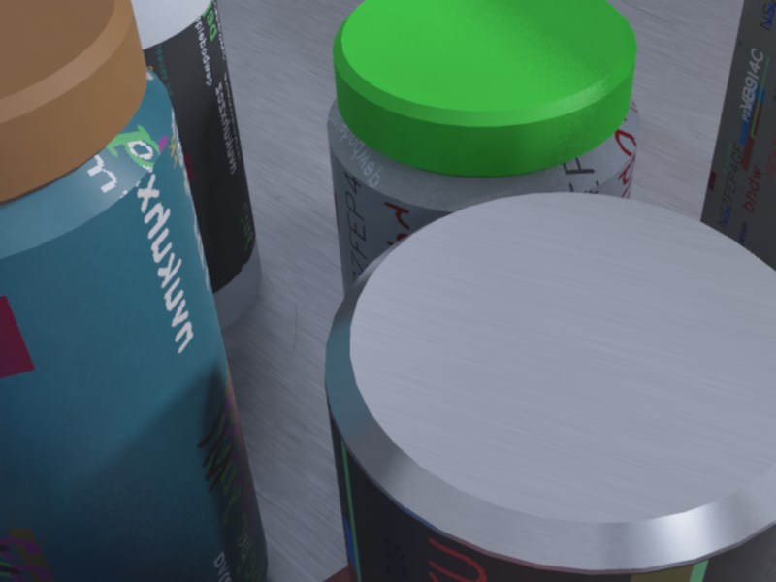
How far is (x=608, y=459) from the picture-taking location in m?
0.136

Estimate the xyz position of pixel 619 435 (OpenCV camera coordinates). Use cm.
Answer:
(3.0, 1.9, 13.9)

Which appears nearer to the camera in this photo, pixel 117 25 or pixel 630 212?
pixel 117 25

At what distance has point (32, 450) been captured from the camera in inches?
6.58

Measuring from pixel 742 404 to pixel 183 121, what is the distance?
170 mm

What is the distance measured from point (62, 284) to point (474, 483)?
2.55 inches

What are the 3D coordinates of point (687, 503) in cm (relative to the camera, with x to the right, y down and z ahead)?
(3.7, 2.6, 13.0)

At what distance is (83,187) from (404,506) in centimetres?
6.3

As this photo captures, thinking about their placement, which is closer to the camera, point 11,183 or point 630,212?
point 11,183

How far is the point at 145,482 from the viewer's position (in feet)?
0.604

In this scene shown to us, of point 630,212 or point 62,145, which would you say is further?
point 630,212

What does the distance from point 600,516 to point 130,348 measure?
7.8 cm

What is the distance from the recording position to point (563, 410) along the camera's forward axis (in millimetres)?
142

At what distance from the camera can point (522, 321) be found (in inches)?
6.10

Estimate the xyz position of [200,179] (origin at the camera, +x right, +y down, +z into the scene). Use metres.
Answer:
(-0.050, -0.029, 0.280)

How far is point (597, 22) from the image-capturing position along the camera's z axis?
8.35 inches

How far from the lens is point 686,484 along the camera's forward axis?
0.132 m

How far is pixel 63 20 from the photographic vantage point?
5.88 inches

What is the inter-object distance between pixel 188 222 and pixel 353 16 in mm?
68

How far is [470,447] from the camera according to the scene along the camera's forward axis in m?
0.138

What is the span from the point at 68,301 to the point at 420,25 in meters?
0.098
